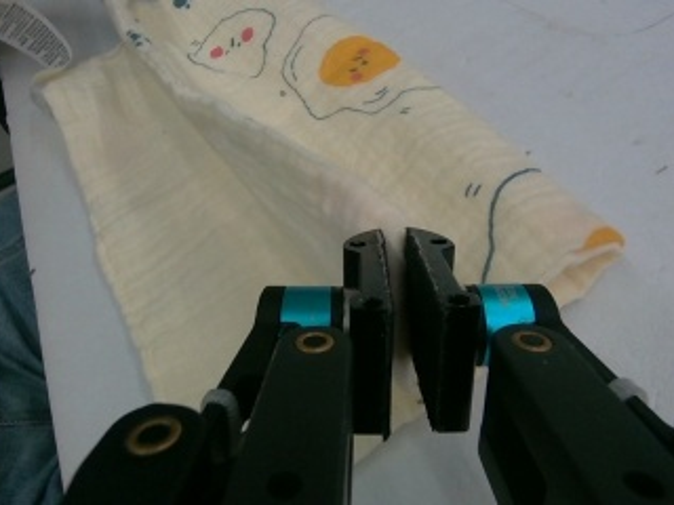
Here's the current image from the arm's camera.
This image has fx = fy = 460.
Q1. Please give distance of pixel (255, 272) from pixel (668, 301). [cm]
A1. About 13.2cm.

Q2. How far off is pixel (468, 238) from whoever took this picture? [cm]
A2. About 15.0cm.

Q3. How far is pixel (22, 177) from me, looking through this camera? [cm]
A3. About 24.7cm.

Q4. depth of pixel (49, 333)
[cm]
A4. About 18.2cm.

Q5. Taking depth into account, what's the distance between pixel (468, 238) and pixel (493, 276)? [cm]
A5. About 2.1cm.

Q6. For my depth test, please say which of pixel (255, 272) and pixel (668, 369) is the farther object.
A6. Pixel (255, 272).

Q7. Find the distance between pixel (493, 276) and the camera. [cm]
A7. About 13.4cm.

